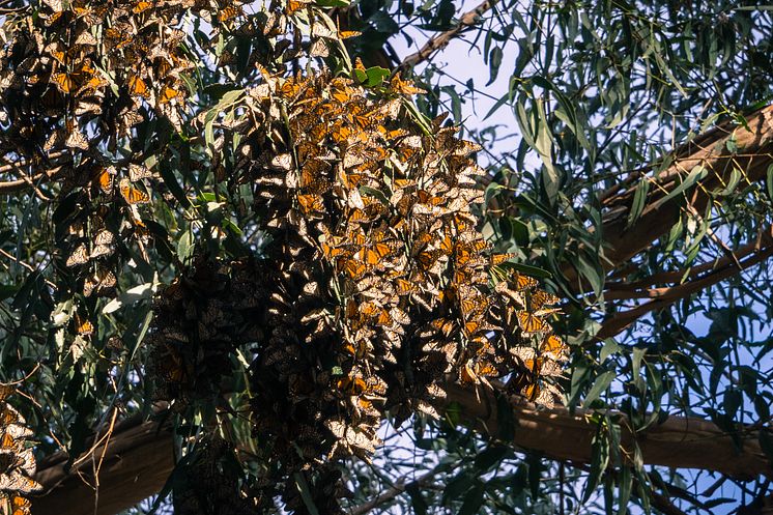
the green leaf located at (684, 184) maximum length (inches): 5.5
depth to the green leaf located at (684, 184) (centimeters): 359.7
